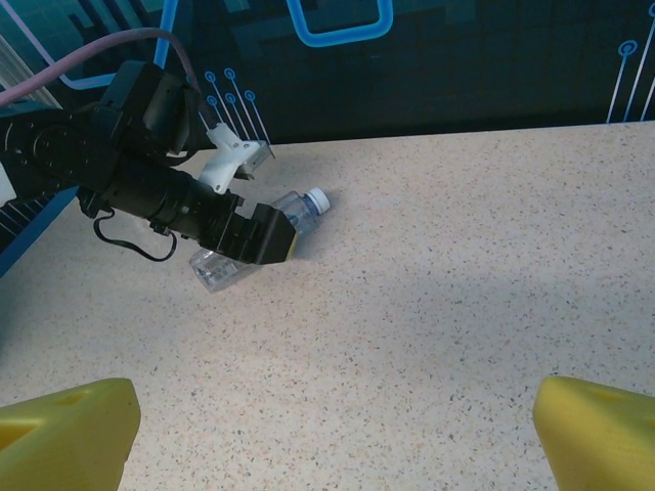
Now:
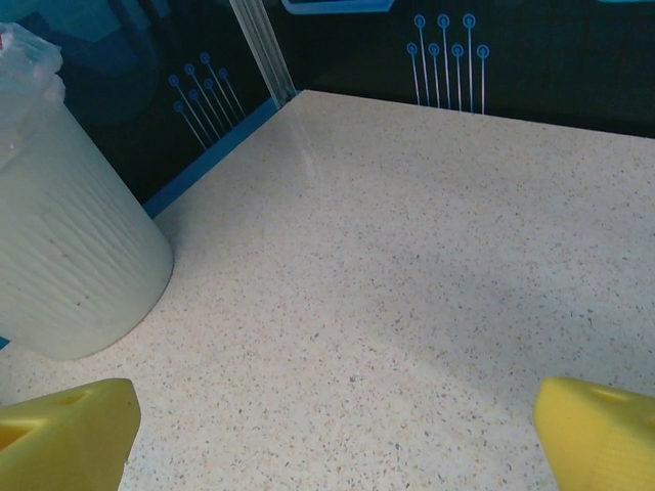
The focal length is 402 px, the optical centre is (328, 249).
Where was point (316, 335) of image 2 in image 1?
[155, 368]
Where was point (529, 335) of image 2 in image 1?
[326, 304]
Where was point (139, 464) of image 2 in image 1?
out of view
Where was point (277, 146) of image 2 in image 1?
hidden
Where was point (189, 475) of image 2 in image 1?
out of view
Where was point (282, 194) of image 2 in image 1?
[104, 256]
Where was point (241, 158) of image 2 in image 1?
[56, 234]
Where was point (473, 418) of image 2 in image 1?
[295, 383]
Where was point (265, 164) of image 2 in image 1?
[82, 233]
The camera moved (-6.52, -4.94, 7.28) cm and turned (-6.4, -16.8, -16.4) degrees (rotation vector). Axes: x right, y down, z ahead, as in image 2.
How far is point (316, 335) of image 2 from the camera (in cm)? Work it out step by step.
Same point in image 1: (155, 368)
Lens distortion: small
With the camera's turn undone = (155, 368) rotated by (6.4, 16.8, 16.4) degrees = (266, 281)
Disparity in y = 281 - 335 = -54 px
Pixels from centre = 281 - 249 = 32 px
Depth = (focal length · move down - pixels from centre · move ahead) / disparity = (402 · (-4.94) - 32 · 7.28) / (-54) = (-1985.88 - 232.96) / (-54) = -2218.84 / (-54) = 41.1 cm
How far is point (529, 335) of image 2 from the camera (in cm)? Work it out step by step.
Same point in image 1: (326, 304)
Lens distortion: small
With the camera's turn undone = (326, 304) rotated by (6.4, 16.8, 16.4) degrees = (435, 275)
Disparity in x = 435 - 529 = -94 px
Pixels from centre = 435 - 328 = 107 px
Depth = (focal length · move right - pixels from centre · move ahead) / disparity = (402 · (-6.52) - 107 · 7.28) / (-94) = (-2621.04 - 778.96) / (-94) = -3400 / (-94) = 36.2 cm
